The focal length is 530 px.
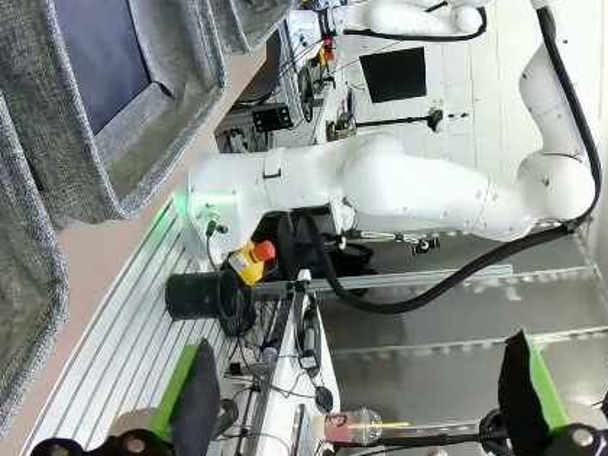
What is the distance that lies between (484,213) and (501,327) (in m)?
2.775

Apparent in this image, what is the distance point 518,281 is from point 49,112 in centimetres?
373.5

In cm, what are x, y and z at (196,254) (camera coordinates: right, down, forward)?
(-20.2, 4.9, 96.8)

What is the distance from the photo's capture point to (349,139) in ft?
3.028

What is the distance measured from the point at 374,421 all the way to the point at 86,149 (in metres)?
1.139

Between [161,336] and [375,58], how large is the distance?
90.57 inches

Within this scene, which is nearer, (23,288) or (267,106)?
(23,288)

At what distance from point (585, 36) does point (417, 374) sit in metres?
2.555

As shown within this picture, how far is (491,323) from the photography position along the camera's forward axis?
336.8 centimetres

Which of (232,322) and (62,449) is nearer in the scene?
(62,449)

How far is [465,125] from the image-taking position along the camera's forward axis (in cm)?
360.1

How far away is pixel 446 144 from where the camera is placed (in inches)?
146.09

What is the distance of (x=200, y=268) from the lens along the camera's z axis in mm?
980

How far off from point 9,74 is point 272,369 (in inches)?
34.66

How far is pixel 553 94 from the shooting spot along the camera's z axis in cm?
73.6

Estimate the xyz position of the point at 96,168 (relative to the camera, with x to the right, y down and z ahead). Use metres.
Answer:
(-0.133, -0.037, 0.316)

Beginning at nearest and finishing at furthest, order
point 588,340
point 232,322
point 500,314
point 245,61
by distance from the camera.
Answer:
point 245,61, point 232,322, point 588,340, point 500,314

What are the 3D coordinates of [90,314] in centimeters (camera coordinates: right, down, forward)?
(-18.4, 7.5, 42.2)

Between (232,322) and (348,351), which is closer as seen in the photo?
(232,322)

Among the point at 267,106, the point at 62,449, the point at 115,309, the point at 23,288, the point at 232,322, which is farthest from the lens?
the point at 267,106

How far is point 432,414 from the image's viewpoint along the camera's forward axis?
2945 mm

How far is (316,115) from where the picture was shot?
216.4 cm

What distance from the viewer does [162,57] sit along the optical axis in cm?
54.2
